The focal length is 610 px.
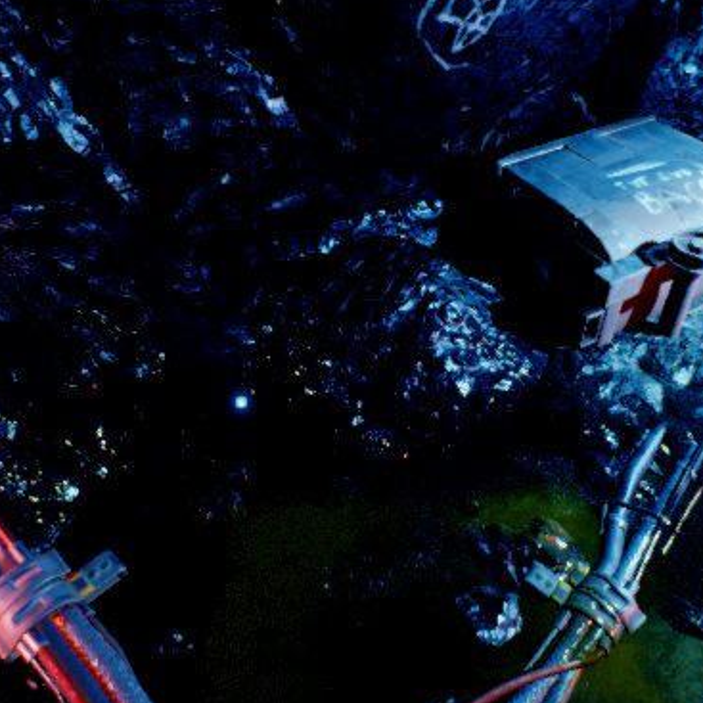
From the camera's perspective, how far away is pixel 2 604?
201 cm

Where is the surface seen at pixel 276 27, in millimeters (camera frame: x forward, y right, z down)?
(3367, -423, -1872)

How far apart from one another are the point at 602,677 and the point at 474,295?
1925mm

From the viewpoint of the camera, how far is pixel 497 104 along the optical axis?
417cm

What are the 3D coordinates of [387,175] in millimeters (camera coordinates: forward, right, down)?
(3945, 250, -1184)

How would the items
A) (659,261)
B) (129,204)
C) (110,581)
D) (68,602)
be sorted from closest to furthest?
(68,602) → (110,581) → (659,261) → (129,204)

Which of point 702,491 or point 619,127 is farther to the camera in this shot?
point 619,127

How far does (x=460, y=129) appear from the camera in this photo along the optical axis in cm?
431

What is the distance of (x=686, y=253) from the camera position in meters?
2.97

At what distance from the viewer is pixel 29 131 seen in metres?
3.17

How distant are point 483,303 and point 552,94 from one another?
6.60 feet

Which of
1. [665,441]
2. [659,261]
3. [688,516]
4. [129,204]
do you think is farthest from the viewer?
[129,204]

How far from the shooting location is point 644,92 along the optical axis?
13.1 ft

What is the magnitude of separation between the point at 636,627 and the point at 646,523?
17.6 inches

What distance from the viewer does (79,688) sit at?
6.20ft

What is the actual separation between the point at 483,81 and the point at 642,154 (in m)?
1.13

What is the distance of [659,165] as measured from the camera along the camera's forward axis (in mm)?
3609

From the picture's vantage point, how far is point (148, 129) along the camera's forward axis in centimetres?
364

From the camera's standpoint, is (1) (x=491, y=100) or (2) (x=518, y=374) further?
(1) (x=491, y=100)

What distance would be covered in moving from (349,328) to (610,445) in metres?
1.38

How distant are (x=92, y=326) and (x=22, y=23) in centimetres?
160

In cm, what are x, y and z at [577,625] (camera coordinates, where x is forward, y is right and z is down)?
(223, 80, 94)

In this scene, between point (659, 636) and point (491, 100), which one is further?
point (491, 100)
